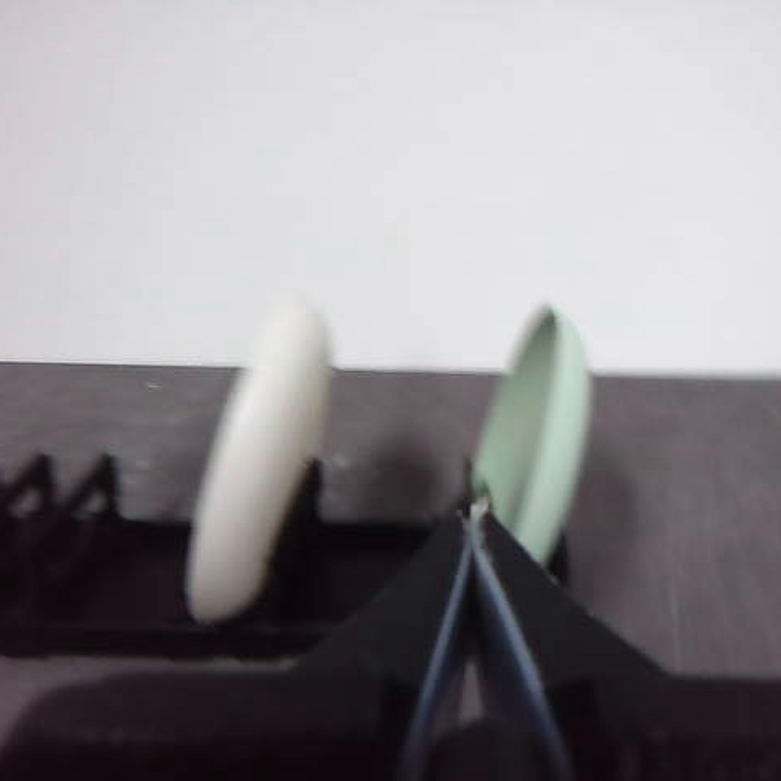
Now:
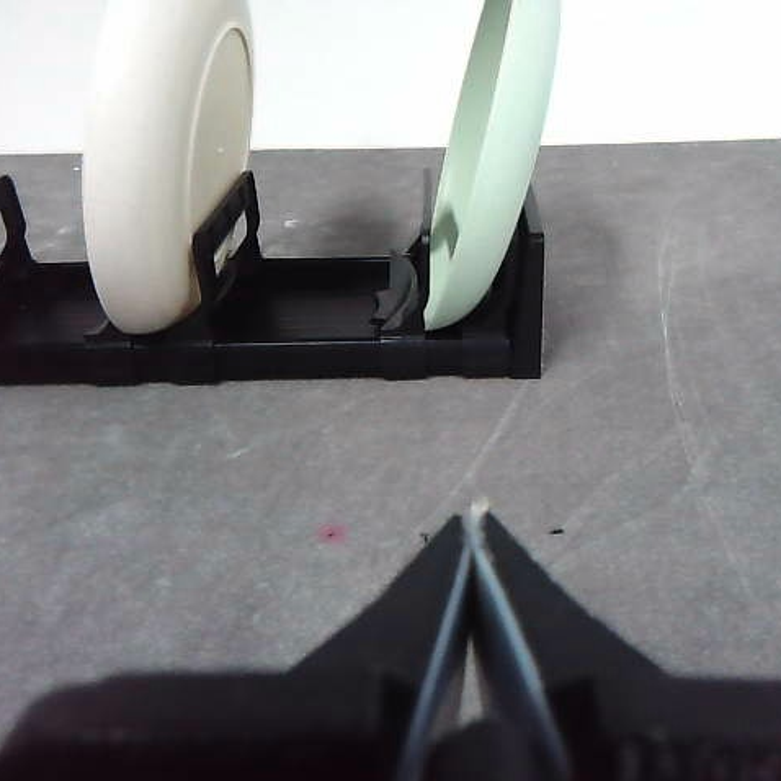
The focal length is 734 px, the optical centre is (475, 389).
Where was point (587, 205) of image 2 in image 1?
[605, 448]
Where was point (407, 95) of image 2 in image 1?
[447, 330]
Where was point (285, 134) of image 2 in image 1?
[337, 358]
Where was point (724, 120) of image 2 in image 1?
[731, 357]
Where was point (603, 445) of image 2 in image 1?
hidden
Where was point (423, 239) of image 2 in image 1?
hidden
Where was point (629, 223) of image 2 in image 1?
[643, 473]
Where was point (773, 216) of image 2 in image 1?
[774, 472]
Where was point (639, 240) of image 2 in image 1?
[652, 496]
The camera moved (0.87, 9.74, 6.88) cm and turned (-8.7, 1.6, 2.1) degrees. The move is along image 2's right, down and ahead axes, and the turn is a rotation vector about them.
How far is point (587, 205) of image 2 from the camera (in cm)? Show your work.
Match in image 1: (605, 448)
Lens distortion: small
With the camera's turn undone = (605, 448) rotated by (8.7, -1.6, -2.1) degrees = (584, 332)
Parallax in y = 332 - 205 = 127 px
Pixels from centre = 332 - 389 = -57 px
Depth = (focal length × move down - pixels from centre × move ahead) / parallax = (734 × 9.74 - (-57) × 6.88) / 127 = (7149.16 - (-392.16)) / 127 = 7541.32 / 127 = 59.4 cm
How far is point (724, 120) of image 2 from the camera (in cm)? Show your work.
Match in image 1: (731, 357)
Lens distortion: small
With the camera's turn undone = (731, 357) rotated by (8.7, -1.6, -2.1) degrees = (709, 235)
Parallax in y = 235 - 120 = 115 px
Pixels from centre = 235 - 389 = -154 px
Depth = (focal length × move down - pixels from centre × move ahead) / parallax = (734 × 9.74 - (-154) × 6.88) / 115 = (7149.16 - (-1059.52)) / 115 = 8208.68 / 115 = 71.4 cm
